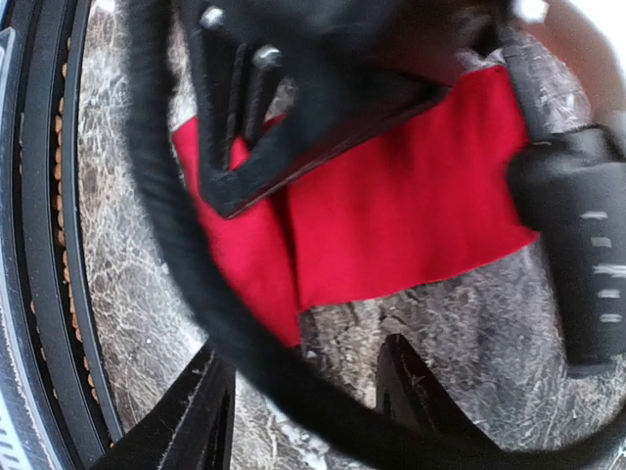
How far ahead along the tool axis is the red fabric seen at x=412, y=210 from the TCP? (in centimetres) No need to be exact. ~6 cm
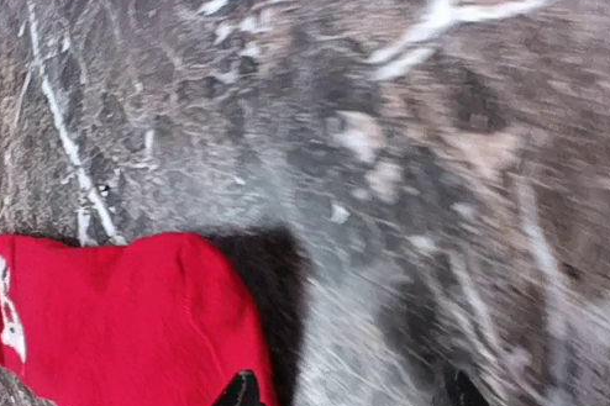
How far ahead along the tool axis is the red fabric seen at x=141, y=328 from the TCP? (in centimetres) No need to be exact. ~4 cm
